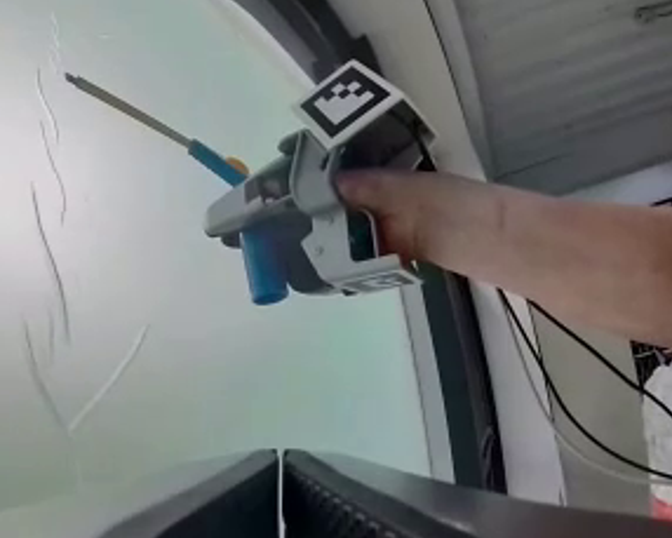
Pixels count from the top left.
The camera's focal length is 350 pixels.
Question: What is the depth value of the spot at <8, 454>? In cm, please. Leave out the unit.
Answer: 12.2

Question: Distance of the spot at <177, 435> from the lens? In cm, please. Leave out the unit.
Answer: 22.5

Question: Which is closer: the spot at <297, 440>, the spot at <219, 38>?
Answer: spot at <297, 440>

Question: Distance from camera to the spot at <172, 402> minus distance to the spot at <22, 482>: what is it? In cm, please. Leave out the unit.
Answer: 10.8

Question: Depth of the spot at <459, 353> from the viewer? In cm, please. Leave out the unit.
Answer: 89.0

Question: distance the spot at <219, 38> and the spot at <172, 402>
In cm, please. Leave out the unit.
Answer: 49.2

